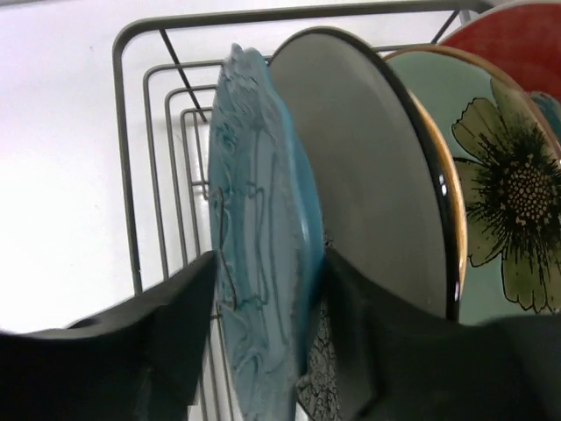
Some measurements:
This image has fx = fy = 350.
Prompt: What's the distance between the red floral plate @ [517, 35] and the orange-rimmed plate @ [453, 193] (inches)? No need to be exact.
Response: Roughly 5 inches.

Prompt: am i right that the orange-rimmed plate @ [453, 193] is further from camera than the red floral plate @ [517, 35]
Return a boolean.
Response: False

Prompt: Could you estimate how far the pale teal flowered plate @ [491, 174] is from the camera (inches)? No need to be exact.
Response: Roughly 6 inches.

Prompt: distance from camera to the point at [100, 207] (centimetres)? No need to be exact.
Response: Roughly 29 centimetres.

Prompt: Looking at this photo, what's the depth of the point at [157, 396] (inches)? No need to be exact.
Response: Roughly 3 inches.

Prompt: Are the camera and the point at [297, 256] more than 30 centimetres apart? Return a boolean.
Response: False

